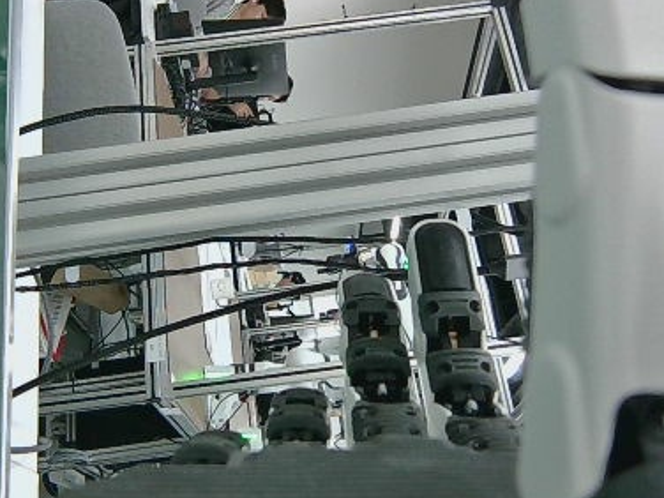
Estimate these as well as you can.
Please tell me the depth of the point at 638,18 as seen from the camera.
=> 73 millimeters
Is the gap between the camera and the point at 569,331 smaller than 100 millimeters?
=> yes
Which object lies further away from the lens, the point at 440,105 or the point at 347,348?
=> the point at 440,105
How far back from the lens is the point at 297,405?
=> 217 millimeters
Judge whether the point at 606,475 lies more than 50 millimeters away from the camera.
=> yes
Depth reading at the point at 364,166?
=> 460 millimeters
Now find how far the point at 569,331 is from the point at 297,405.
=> 155 millimeters
